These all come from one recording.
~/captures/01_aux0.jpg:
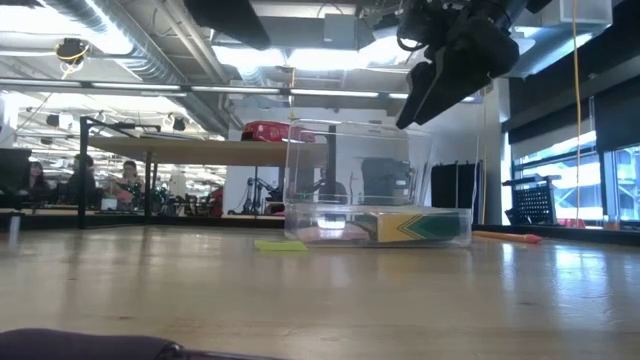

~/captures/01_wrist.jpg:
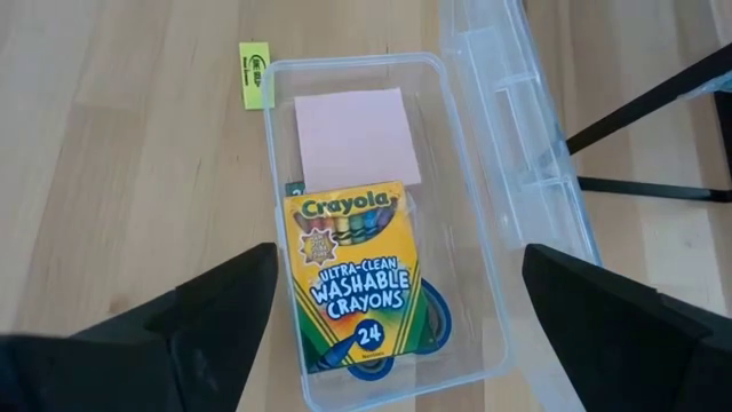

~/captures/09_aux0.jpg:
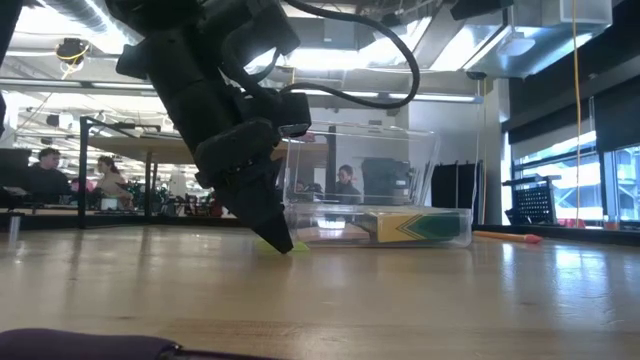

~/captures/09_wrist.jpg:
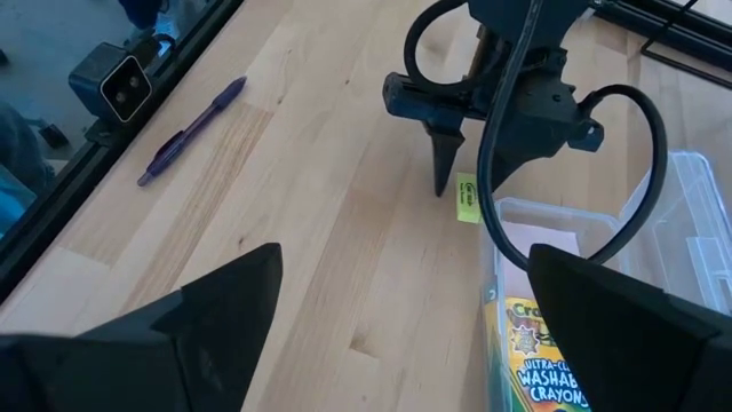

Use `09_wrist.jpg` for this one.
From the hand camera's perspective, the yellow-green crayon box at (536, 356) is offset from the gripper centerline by 6 inches down.
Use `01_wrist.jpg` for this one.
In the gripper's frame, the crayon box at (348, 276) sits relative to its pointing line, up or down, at 2 inches down.
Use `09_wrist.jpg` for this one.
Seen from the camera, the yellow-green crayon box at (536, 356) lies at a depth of 11 inches.
